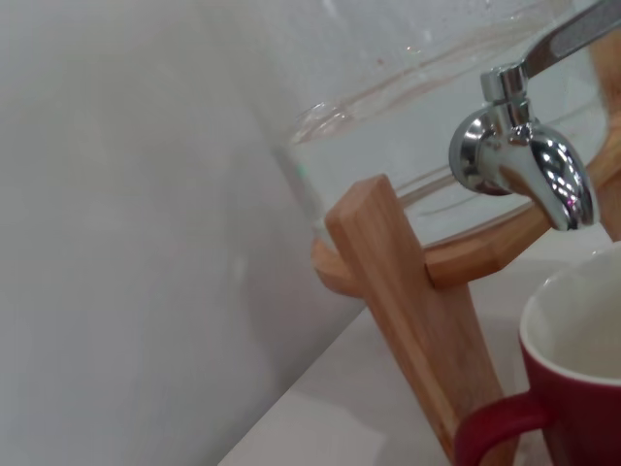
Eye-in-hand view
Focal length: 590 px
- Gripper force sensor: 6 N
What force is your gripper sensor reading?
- 6 N
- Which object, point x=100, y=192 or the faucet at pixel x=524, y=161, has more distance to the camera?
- point x=100, y=192
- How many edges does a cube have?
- 12 edges
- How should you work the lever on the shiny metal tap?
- Move the lever gently and steadily so the dispenser doesn't shift on its stand.
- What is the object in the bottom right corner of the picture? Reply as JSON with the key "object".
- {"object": "red mug"}
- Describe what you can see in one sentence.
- A clear drink dispenser with a chrome tap sits on a wooden stand on a white surface, with a red mug that is pale inside near the tap and a plain grey-white wall behind.
